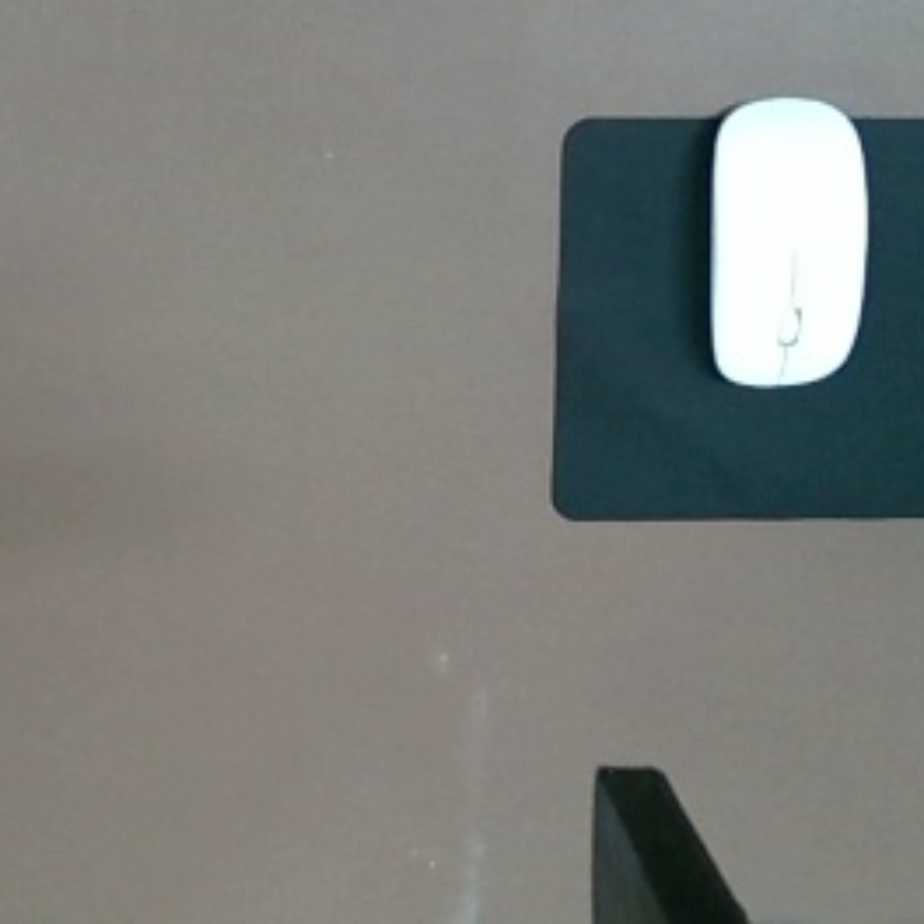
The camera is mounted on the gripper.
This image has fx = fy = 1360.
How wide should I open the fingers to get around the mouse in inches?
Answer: 2.3
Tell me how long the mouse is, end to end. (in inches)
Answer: 4.3
